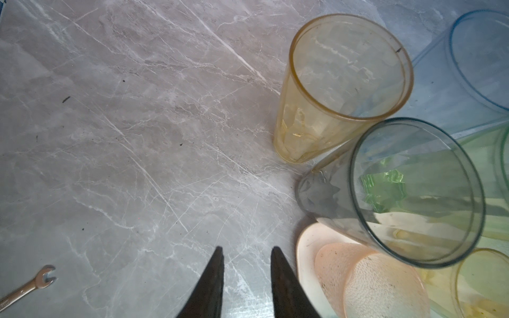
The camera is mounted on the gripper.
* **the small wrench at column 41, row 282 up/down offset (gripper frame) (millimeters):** down 124
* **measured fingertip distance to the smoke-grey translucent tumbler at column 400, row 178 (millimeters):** 148
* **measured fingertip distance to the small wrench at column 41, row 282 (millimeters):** 272
